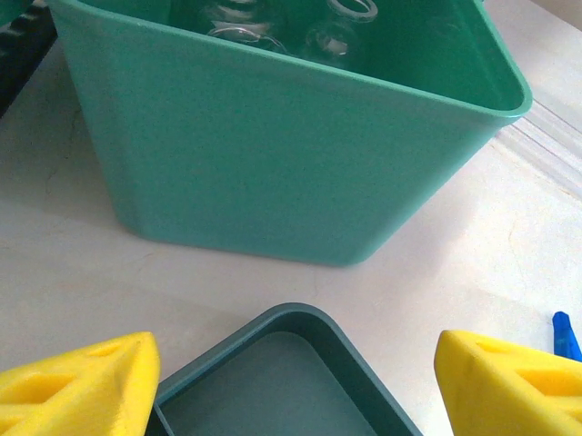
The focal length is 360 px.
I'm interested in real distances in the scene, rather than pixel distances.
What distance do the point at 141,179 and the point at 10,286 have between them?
8.3 centimetres

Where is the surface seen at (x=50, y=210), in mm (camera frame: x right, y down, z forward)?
(-123, -4, 181)

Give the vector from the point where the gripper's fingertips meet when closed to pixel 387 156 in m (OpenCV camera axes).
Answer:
(0.032, -0.056, 0.031)

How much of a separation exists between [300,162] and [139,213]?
0.081 metres

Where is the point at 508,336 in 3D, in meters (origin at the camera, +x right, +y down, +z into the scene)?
(0.131, 0.072, 0.214)

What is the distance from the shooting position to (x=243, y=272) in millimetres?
191

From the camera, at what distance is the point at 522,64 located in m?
0.438

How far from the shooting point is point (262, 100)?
0.345 feet

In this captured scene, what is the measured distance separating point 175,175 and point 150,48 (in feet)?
0.175

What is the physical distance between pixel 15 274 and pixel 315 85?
158mm

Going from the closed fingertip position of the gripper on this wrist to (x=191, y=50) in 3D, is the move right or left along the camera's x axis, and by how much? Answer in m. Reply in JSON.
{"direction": "left", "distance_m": 0.027}

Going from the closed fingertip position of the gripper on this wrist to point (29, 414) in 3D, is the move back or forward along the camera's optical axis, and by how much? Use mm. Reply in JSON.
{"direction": "back", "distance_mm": 36}

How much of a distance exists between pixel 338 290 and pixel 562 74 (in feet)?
1.524

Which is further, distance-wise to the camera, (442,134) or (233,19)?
(233,19)

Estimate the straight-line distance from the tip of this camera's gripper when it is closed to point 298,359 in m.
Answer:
0.085

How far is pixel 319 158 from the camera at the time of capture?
126mm

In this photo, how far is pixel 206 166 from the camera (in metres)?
0.131

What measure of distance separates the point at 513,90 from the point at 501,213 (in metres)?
0.176

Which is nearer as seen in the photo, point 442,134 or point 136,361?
point 136,361

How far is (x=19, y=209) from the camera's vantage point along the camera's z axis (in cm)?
17.7

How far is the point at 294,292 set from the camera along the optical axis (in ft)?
0.631

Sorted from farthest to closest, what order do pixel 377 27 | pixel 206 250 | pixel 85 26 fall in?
pixel 377 27
pixel 206 250
pixel 85 26

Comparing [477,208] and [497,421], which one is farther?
[477,208]

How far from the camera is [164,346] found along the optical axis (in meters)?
0.161

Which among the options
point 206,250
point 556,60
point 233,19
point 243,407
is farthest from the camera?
point 556,60

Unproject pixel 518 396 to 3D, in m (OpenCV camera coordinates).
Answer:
(0.039, 0.031, 0.061)

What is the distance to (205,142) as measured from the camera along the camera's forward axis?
0.395 feet
